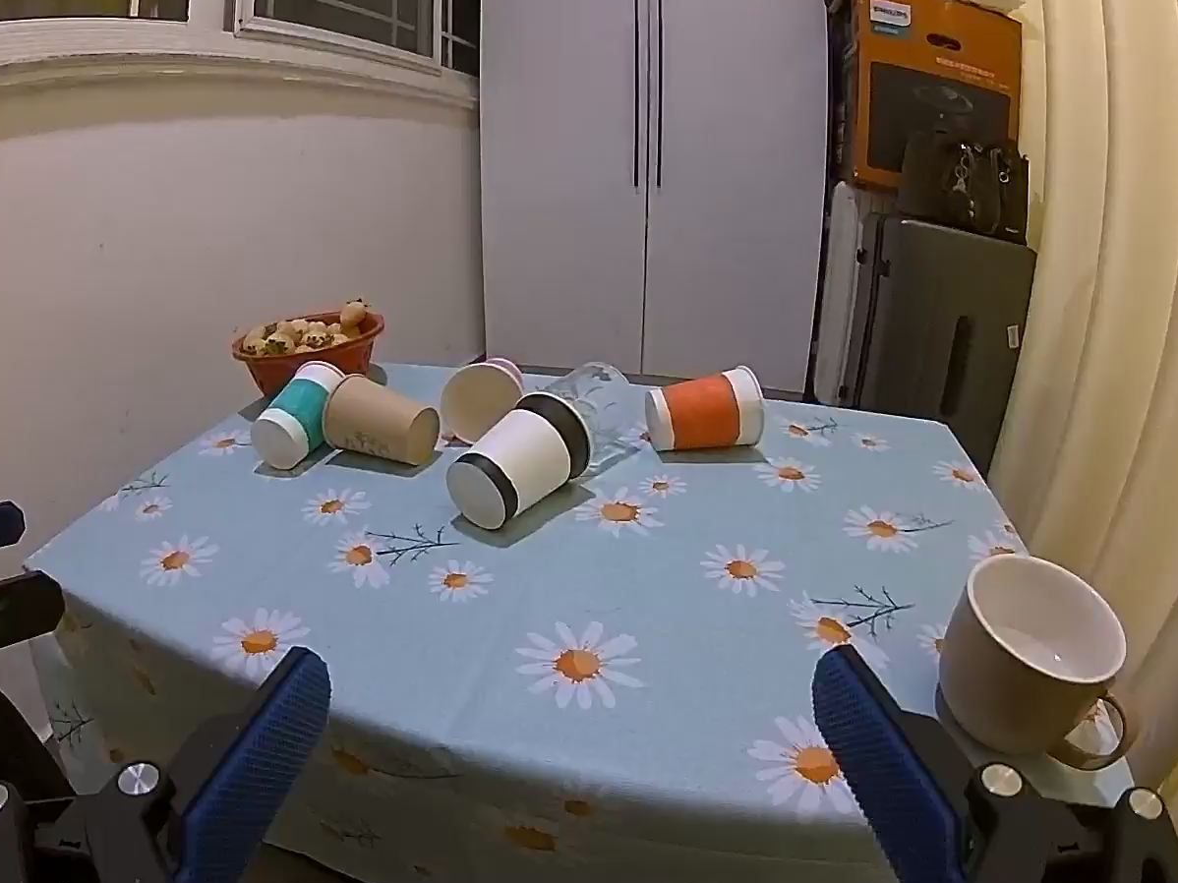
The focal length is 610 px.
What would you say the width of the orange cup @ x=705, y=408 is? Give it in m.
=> 0.062 meters
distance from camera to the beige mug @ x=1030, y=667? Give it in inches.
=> 7.7 inches
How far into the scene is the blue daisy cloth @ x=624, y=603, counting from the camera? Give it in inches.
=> 13.8 inches
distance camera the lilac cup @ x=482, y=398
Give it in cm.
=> 52.2 centimeters
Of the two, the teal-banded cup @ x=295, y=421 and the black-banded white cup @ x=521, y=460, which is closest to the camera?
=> The black-banded white cup
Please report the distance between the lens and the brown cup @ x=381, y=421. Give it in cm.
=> 48.5 centimeters
